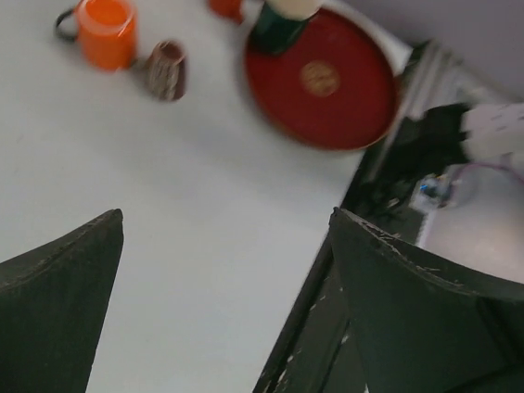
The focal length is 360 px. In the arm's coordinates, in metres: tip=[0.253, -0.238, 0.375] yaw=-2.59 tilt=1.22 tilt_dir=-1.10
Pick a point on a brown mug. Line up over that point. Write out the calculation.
Brown mug: at (166, 63)
Spot straight below the gripper: (171, 269)
Gap right in the image ≈ -0.022 m
Gap up in the image ≈ 0.271 m
Image right, in the arm's axes = (cos(yaw), sin(yaw)) = (cos(-2.59), sin(-2.59)) = (-0.852, -0.524)
Image up, in the arm's axes = (-sin(yaw), cos(yaw)) = (0.524, -0.852)
Move = gap right · image right + gap up · image up = -0.022 · (-0.852, -0.524) + 0.271 · (0.524, -0.852) = (0.161, -0.219) m
Goal = tip + move = (0.253, -0.238) + (0.161, -0.219) = (0.414, -0.457) m
Distance to move = √(0.161² + (-0.219)²) = 0.272 m
Lined up to begin with (within 0.02 m)? 0.272 ≥ 0.02, so no
